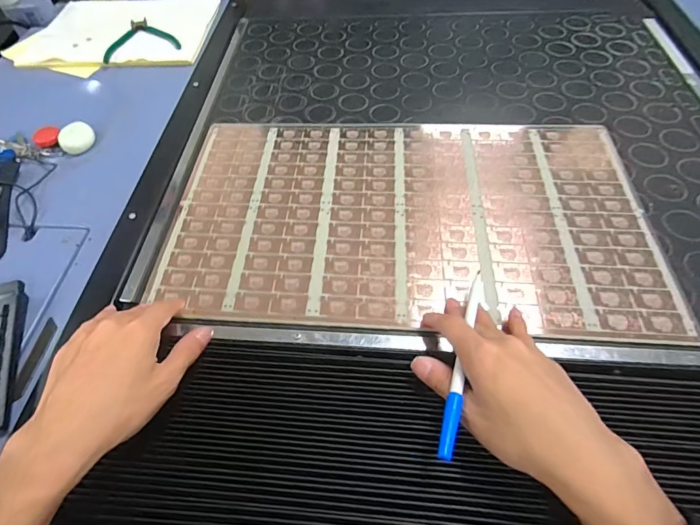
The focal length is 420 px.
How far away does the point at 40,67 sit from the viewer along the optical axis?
68.3cm

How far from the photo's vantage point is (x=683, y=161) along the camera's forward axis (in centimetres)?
51.2

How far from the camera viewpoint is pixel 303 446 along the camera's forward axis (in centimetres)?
36.4

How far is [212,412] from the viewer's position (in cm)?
36.0

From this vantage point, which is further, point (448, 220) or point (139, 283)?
point (448, 220)

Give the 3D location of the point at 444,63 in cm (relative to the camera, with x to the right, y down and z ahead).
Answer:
(14.2, -30.1, 65.3)

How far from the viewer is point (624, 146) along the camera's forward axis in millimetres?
534

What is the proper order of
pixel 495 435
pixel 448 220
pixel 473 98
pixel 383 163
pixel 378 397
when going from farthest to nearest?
1. pixel 473 98
2. pixel 383 163
3. pixel 448 220
4. pixel 378 397
5. pixel 495 435

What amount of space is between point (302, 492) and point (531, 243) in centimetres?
32.5

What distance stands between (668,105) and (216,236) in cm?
59.5

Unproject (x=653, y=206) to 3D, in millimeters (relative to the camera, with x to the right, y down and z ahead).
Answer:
(323, -59, 477)

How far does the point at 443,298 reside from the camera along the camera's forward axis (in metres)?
0.41

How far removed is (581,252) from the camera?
444mm

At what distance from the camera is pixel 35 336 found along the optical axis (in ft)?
1.30

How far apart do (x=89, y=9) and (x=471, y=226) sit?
84.8cm

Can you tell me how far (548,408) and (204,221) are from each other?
14.96 inches

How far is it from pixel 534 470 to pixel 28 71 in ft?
2.94

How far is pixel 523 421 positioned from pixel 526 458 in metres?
0.02

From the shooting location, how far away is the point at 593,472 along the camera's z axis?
9.86 inches

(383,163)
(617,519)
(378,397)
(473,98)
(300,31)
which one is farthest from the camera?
(300,31)

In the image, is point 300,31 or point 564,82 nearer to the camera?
point 564,82

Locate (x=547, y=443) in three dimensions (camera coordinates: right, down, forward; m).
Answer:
(0.120, 0.110, 0.267)

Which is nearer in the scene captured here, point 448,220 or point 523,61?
point 448,220
